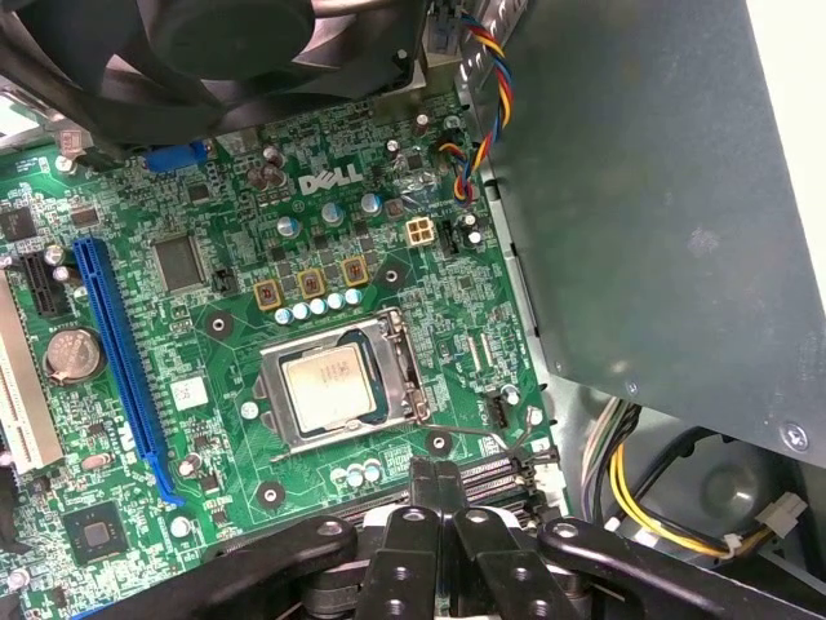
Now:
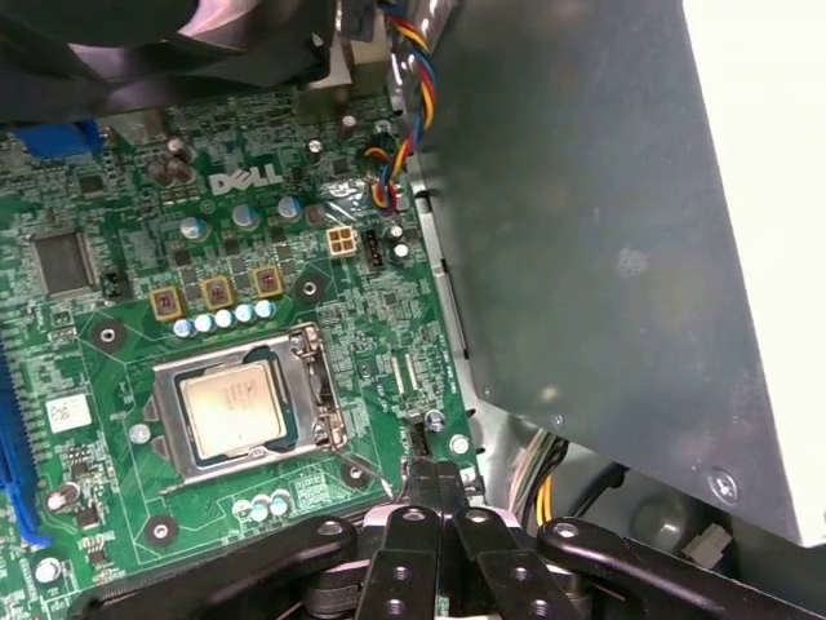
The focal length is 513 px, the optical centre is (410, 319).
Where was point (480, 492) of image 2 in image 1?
[555, 460]
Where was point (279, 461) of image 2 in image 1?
[370, 433]
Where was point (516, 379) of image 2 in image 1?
[590, 352]
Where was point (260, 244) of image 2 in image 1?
[345, 238]
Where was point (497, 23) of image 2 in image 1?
[568, 27]
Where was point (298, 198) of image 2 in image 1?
[378, 194]
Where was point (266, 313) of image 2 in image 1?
[354, 300]
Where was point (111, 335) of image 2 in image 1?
[221, 324]
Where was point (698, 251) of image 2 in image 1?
[767, 229]
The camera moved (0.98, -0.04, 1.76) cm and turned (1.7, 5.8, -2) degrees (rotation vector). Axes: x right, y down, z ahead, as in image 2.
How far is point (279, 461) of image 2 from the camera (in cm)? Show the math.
Same point in image 1: (370, 433)
Lens distortion: small
Corrected for the turn = (370, 433) rotated by (-1.7, -5.8, 2) degrees = (312, 448)
Parallax in x = 312 − 279 = 33 px
Pixels from centre = 312 − 410 = -98 px
Depth = (focal length × move right − pixels from centre × move ahead) / parallax = (513 × 0.98 − (-98) × 1.76) / 33 = (502.74 − (-172.48)) / 33 = 675.22 / 33 = 20.5 cm
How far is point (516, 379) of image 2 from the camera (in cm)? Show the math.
Same point in image 1: (590, 352)
Lens distortion: small
Corrected for the turn = (590, 352) rotated by (-1.7, -5.8, 2) degrees = (532, 371)
Parallax in x = 532 − 516 = 16 px
Pixels from centre = 532 − 410 = 122 px
Depth = (focal length × move right − pixels from centre × move ahead) / parallax = (513 × 0.98 − 122 × 1.76) / 16 = (502.74 − 214.72) / 16 = 288.02 / 16 = 18.0 cm
